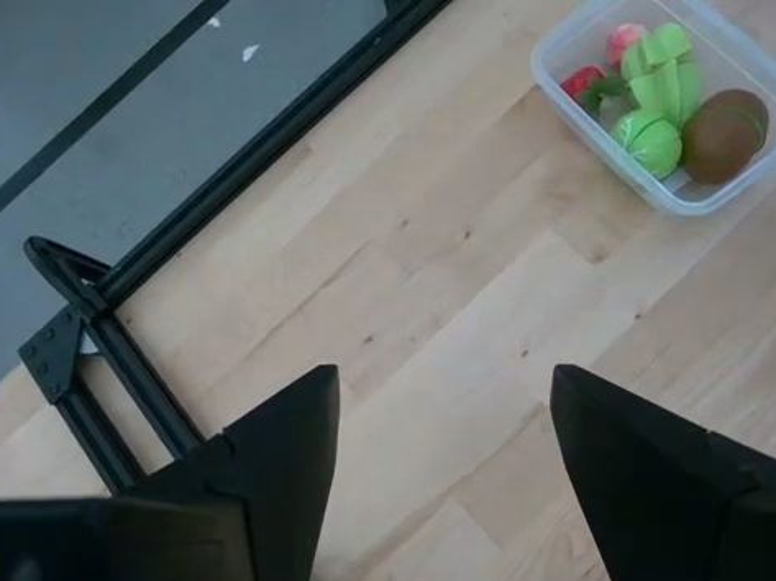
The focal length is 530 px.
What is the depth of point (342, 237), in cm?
43.3
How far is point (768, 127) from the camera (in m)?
0.359
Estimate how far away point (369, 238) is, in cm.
42.9
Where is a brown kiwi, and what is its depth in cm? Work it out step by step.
Position in the image: (722, 133)
Opposite edges: (694, 112), (753, 160)
Apparent span = sqrt((753 - 694)^2 + (160 - 112)^2) = 76 px
True span ≈ 5.0 cm
Depth = focal length * true span / apparent span = 530 * 5.0 / 76 = 34.9 cm
